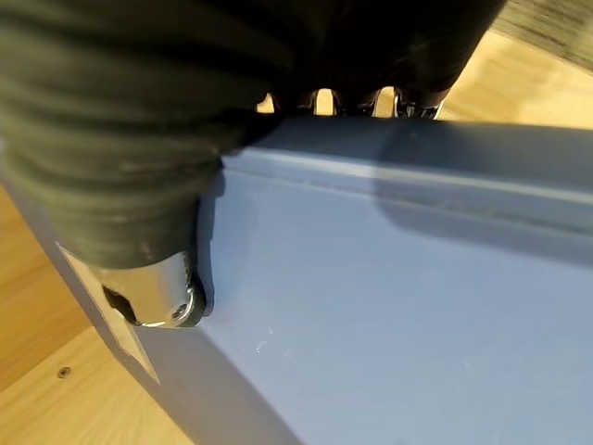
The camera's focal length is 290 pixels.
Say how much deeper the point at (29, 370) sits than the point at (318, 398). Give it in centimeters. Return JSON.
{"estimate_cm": 27.1}
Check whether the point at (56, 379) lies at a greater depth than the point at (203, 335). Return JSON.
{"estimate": true}
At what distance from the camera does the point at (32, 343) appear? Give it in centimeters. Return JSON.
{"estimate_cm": 34.8}
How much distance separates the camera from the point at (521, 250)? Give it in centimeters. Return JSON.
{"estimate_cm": 4.5}
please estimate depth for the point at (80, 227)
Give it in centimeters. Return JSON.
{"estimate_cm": 6.8}
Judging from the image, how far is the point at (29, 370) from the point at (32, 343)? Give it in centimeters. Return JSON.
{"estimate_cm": 4.5}
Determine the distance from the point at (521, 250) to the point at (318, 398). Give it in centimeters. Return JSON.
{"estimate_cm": 7.0}
